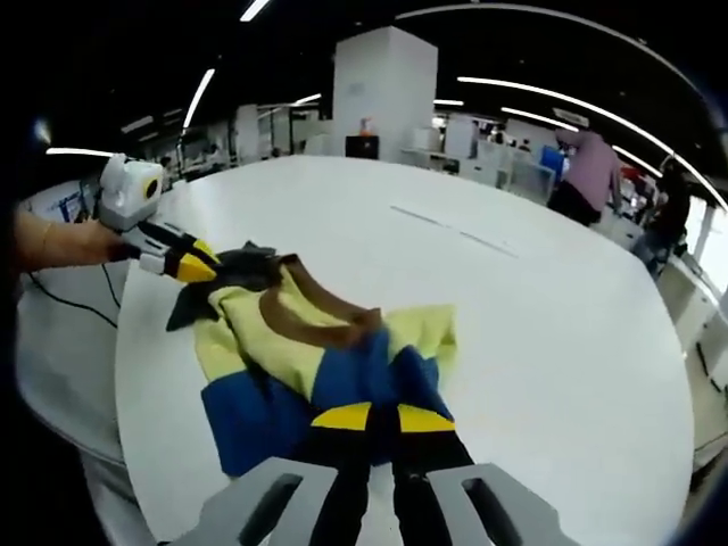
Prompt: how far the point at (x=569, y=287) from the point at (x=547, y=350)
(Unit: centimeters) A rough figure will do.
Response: 17cm.

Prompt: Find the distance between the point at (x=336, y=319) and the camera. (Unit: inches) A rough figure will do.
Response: 7in.

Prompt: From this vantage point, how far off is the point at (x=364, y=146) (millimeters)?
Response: 2388mm.

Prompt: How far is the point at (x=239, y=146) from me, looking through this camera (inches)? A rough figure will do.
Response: 158in.

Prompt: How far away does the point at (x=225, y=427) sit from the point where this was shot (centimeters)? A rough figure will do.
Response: 13cm.

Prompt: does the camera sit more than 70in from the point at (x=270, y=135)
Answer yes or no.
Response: Yes.

